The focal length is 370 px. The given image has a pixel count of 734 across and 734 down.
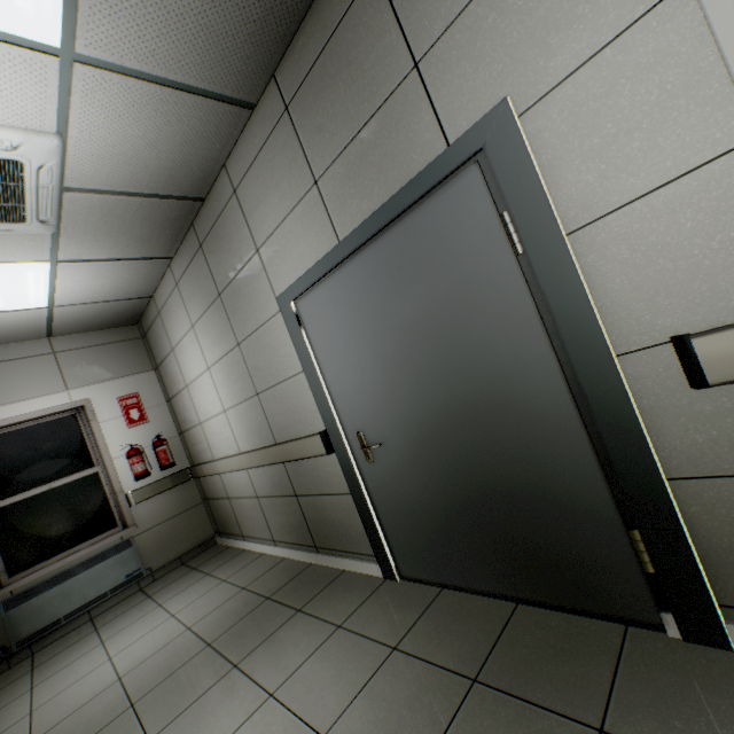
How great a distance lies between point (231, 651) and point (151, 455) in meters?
3.22

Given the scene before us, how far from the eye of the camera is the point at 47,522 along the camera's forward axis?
13.8 ft

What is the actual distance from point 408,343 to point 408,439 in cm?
58

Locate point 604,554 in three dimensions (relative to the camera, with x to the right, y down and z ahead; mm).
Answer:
(1009, 795, 1557)

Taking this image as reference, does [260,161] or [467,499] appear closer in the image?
[467,499]

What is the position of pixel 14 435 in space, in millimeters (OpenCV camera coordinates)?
(-4091, 792, 4258)

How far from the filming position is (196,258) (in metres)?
3.50

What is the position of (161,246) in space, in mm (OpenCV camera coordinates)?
(-1973, -1160, 3518)

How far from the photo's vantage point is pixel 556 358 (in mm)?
1496

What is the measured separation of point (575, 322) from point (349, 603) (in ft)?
7.54

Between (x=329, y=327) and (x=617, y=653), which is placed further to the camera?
(x=329, y=327)

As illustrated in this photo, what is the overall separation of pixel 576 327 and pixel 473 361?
0.47m

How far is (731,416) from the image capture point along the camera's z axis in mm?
1194

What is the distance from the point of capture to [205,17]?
177cm

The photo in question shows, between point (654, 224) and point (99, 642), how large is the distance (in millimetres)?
5113

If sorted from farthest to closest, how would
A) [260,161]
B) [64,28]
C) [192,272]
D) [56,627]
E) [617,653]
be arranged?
[56,627]
[192,272]
[260,161]
[64,28]
[617,653]

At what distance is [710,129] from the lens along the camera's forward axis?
107 cm

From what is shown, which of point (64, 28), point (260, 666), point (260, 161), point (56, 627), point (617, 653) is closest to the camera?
point (617, 653)

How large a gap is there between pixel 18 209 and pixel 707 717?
4.14 meters

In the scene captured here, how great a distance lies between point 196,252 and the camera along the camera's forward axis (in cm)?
347

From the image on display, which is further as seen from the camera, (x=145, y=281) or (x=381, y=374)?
(x=145, y=281)

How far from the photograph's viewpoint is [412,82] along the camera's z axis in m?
1.65

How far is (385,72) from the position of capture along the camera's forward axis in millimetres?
1721
